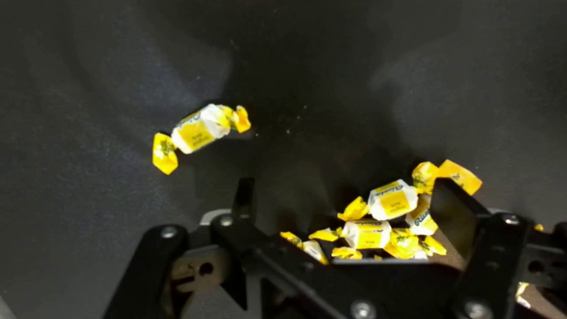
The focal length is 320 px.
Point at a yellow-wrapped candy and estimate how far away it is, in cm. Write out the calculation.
Position in the image: (164, 157)
Edges: (165, 134), (165, 173)
Span in the image = 173 - 134 = 39 px
Real span ~ 1.9 cm
Distance from the camera = focal length * real span / span in the image = 320 * 1.9 / 39 = 15.6 cm
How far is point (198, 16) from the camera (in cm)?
14.6
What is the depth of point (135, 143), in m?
0.164
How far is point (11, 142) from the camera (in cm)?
16.0
